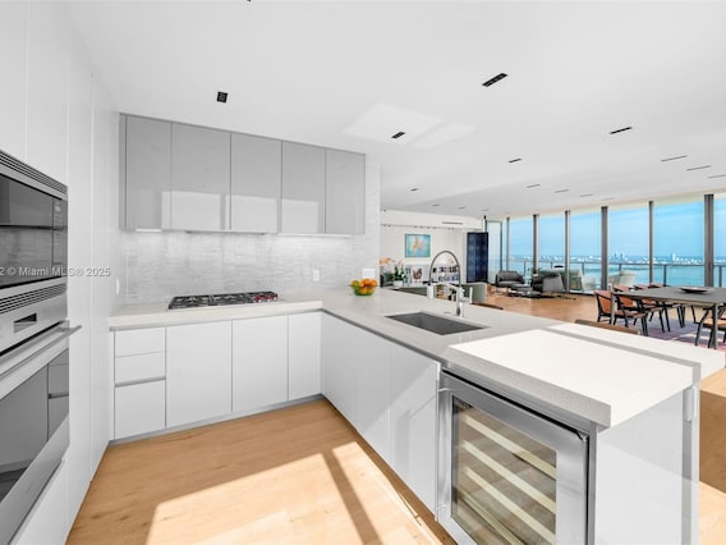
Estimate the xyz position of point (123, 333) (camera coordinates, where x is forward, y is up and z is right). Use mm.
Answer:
(2172, -395, -1561)

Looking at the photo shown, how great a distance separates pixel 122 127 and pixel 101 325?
1.51 metres

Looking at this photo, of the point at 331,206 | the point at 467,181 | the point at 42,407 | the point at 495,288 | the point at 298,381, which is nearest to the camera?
the point at 42,407

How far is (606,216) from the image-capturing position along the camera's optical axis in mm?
9340

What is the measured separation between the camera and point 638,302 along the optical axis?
549 cm

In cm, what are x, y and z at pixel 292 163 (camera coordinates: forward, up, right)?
(312, 101, -66)

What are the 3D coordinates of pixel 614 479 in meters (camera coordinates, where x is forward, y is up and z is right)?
(1.01, -0.60, 0.73)

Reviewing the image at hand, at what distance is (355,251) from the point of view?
12.1 feet

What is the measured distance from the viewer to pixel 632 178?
5.60 m

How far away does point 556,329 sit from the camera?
173 centimetres

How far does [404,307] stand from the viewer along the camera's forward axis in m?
2.48

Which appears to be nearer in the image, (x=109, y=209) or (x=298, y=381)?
(x=109, y=209)

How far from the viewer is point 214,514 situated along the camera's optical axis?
66.0 inches

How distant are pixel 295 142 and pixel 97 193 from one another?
1707 mm

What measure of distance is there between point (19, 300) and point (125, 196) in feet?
5.92

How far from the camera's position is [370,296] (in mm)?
3170

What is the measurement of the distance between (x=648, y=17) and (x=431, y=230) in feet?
31.4

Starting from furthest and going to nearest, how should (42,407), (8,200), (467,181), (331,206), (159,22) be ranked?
(467,181) → (331,206) → (159,22) → (42,407) → (8,200)

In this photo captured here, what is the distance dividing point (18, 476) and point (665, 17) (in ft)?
10.3

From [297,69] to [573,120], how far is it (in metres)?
2.39

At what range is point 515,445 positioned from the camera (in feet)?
4.02

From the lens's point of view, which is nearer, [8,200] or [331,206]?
[8,200]

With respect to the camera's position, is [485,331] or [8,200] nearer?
[8,200]
